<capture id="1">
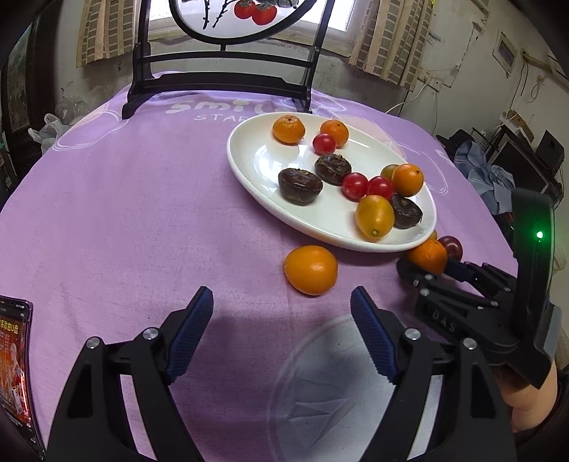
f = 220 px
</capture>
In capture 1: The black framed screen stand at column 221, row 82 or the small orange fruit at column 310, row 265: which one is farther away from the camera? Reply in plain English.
I'd go with the black framed screen stand.
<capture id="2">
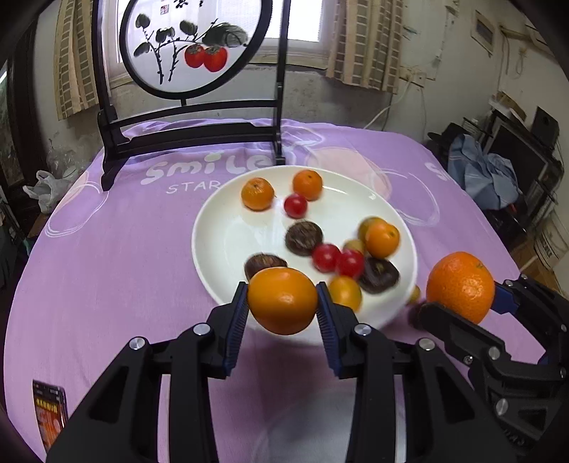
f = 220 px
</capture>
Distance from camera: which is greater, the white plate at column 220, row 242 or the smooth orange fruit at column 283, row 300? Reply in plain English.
That's the white plate.
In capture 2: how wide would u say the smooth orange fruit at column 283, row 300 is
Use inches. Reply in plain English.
About 1.4 inches.
